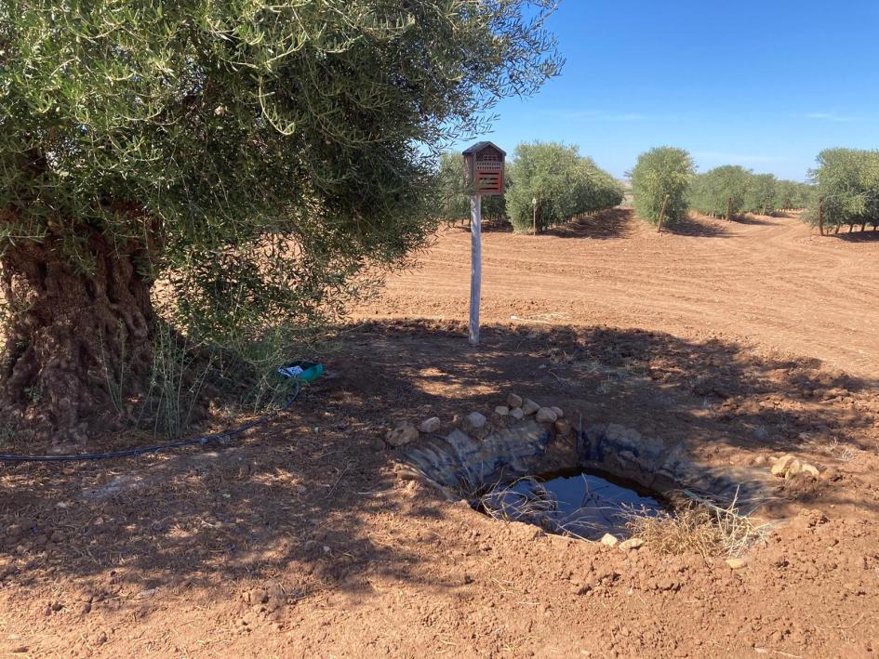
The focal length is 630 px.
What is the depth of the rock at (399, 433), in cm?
556.6
